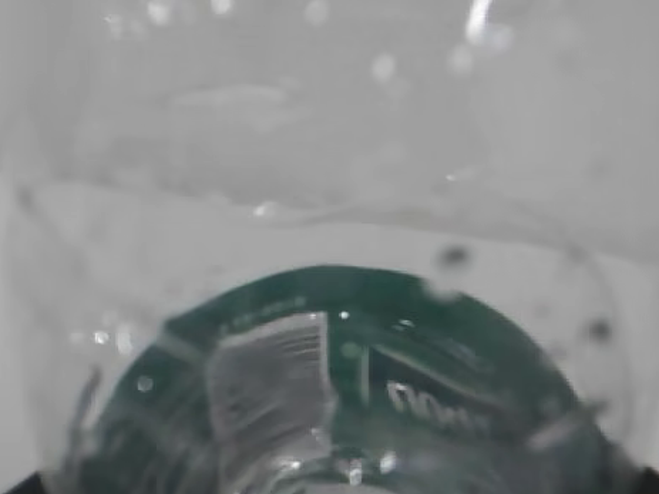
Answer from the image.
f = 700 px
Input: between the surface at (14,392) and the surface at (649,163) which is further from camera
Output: That's the surface at (649,163).
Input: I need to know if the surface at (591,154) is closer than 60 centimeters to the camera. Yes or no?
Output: Yes.
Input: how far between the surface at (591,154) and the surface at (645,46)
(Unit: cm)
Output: It's about 5.1 centimeters.
